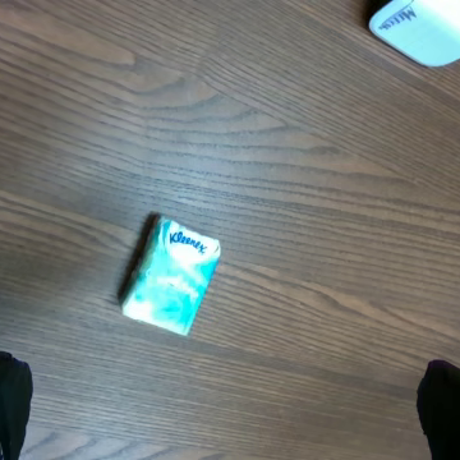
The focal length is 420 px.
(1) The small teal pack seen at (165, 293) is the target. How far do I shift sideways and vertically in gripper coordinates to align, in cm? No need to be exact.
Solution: 4 centimeters to the left, 10 centimeters down
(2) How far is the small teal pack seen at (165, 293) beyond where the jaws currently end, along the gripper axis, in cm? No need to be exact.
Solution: Approximately 18 centimeters
